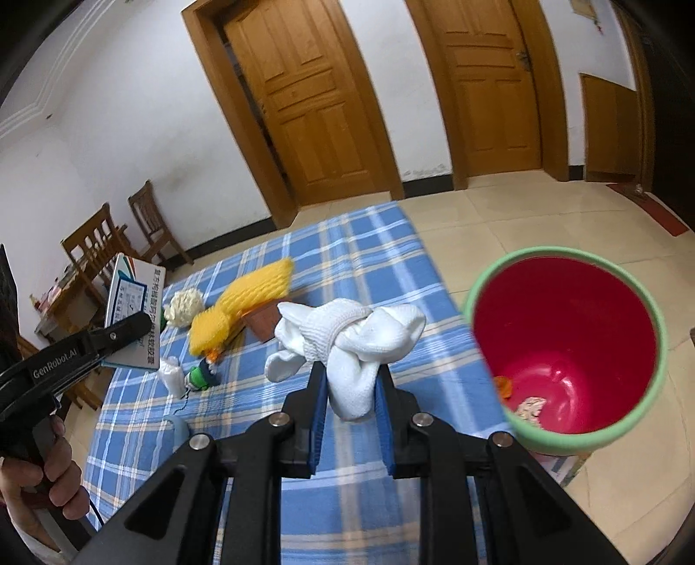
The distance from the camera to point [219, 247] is 7.0 ft.
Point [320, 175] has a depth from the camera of 6.3 ft.
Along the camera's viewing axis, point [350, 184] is 6.3 ft out.
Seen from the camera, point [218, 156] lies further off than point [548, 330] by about 4.0 ft.
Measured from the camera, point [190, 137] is 4.7 ft away.
